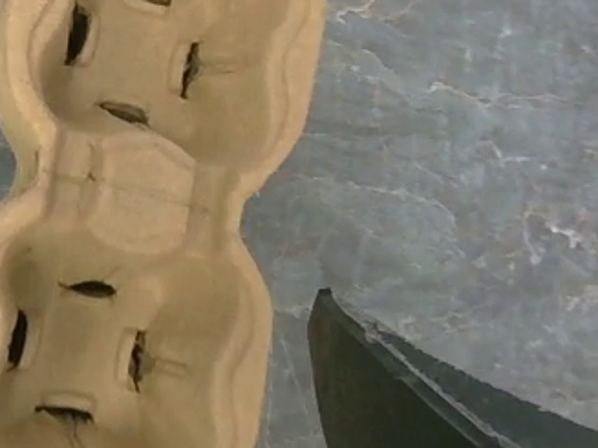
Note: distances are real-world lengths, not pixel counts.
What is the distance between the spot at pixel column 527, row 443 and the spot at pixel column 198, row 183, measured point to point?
19cm.
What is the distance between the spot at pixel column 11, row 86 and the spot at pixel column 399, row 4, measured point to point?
22cm.
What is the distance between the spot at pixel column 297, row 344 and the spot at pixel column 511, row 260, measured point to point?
12cm.
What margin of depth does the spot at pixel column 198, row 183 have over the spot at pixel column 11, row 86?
4cm.
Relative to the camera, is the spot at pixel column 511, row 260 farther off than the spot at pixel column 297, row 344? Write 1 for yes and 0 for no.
1
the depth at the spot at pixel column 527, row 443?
9cm.
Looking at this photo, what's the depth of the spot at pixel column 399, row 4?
39cm.
